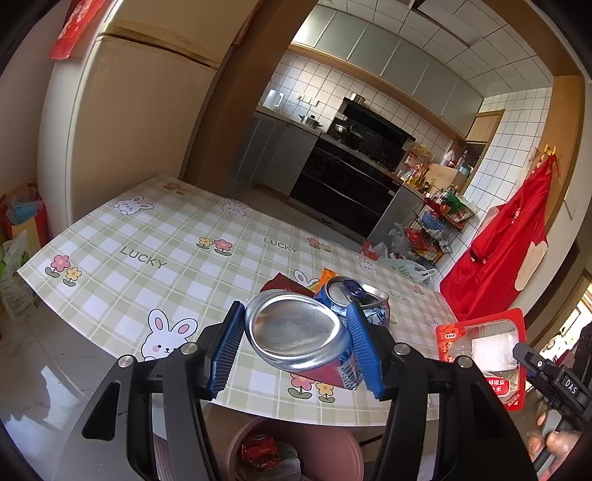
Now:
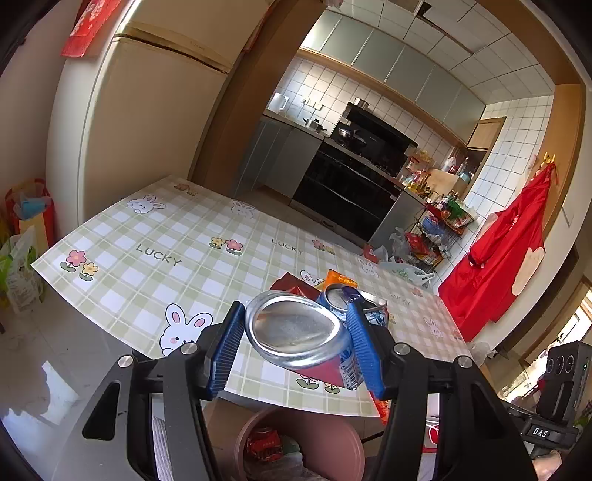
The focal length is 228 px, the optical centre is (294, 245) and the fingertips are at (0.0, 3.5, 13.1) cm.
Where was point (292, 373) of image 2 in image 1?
[284, 382]
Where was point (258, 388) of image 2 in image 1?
[245, 399]
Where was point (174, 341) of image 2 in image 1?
[156, 349]
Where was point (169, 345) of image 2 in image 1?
[151, 353]
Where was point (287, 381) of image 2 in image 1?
[277, 391]
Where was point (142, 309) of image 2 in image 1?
[124, 315]
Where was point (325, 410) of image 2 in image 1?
[319, 421]
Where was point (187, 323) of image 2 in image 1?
[170, 330]
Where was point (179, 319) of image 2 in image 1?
[162, 325]
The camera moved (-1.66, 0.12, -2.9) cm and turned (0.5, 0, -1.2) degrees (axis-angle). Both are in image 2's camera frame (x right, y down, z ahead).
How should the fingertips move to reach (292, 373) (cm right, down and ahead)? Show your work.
Match in image 1: (284, 382)
Lens distortion: too large to triangulate
Depth by eye ≈ 30.8 cm
Right of the camera ≈ -0.3 cm
Down from the camera ≈ 19.5 cm
From the fingertips = (right, down, depth) - fingertips = (-0.3, 19.5, 30.8) - (0.0, 3.5, 13.1) = (-0.3, 16.0, 17.7) cm
Between the fingers? no
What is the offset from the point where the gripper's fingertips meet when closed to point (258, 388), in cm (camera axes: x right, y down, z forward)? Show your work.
Match in image 1: (245, 399)
Lens distortion: too large to triangulate
Depth by eye ≈ 26.4 cm
Right of the camera ≈ -5.0 cm
Down from the camera ≈ 19.4 cm
From the fingertips = (right, down, depth) - fingertips = (-5.0, 19.4, 26.4) - (0.0, 3.5, 13.1) = (-5.0, 15.9, 13.3) cm
Between the fingers? no
